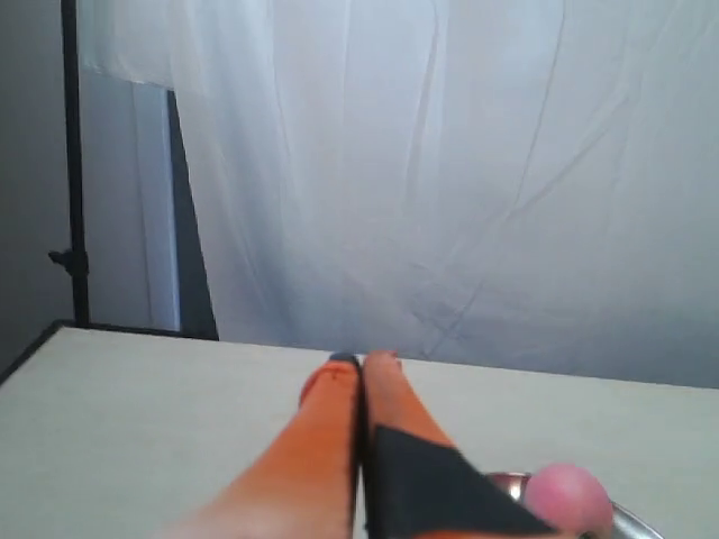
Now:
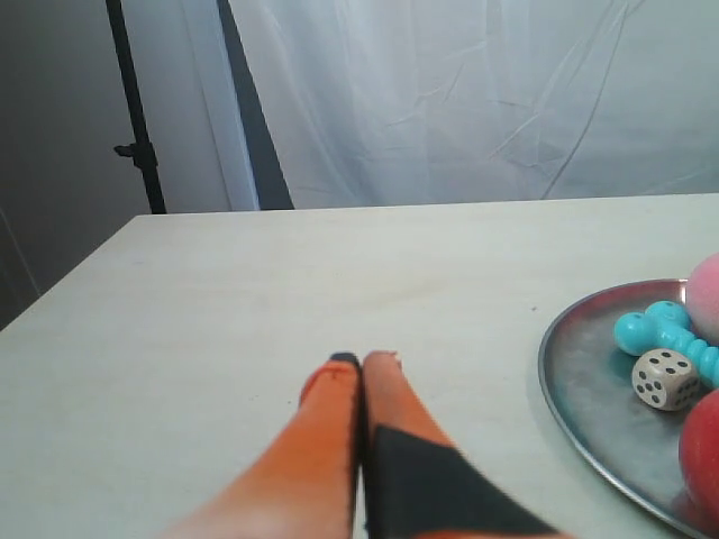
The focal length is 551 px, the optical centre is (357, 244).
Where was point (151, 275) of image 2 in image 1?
[74, 406]
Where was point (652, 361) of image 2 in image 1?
out of view
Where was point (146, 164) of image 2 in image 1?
[78, 272]
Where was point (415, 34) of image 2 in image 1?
[345, 200]
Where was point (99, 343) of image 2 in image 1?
[22, 483]
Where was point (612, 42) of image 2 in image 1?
[501, 234]
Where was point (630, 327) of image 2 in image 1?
hidden
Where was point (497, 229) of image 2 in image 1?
hidden
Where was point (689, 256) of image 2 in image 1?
[536, 440]
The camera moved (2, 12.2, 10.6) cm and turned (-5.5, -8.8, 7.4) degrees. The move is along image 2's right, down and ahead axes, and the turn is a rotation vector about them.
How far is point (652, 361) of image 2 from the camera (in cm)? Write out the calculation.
In image 1: out of view, so can't triangulate
Depth by eye ~ 36.2 cm
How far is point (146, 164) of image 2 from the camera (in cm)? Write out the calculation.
In image 1: (78, 272)
Lens distortion: small
Corrected for the turn = (78, 272) rotated by (5.5, 8.8, -7.4) degrees = (180, 247)
Shift in y = 247 - 164 = 83 px
Pixels from centre = 247 - 244 = 3 px
Depth = (focal length * move down - pixels from centre * move ahead) / shift = (551 * 12.2 - 3 * 10.6) / 83 = (6722.2 - 31.8) / 83 = 6690.4 / 83 = 80.6 cm
